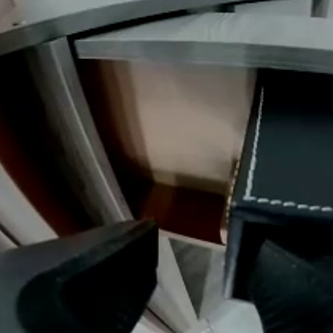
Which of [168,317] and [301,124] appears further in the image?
[168,317]

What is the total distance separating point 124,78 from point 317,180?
0.543 feet

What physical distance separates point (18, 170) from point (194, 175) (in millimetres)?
165

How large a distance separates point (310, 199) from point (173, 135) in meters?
0.16

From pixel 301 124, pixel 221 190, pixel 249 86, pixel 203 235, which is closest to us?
pixel 301 124

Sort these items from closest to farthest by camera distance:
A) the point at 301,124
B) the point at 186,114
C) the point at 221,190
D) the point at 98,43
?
1. the point at 301,124
2. the point at 98,43
3. the point at 186,114
4. the point at 221,190

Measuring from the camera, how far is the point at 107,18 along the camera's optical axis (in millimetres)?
116

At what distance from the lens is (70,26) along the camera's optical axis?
0.11m

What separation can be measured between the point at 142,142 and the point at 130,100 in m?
0.05

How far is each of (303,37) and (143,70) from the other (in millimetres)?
124

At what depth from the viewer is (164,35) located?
4.14 inches

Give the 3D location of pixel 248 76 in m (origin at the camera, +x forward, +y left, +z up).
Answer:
(0.145, -0.054, 0.059)

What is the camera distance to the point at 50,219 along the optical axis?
0.455ft

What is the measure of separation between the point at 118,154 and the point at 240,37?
0.20m

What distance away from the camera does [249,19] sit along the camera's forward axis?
0.12 metres

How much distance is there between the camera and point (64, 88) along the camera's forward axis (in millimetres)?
128

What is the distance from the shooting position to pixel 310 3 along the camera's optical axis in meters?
0.19

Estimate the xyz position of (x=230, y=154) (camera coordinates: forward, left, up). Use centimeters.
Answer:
(20.8, -5.7, 0.9)

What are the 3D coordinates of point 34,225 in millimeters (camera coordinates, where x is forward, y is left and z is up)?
(126, 71, -34)

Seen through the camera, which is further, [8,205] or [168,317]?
[168,317]

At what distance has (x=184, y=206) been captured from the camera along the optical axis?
9.96 inches

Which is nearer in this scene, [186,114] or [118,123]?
[186,114]

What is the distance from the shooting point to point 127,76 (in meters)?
0.19
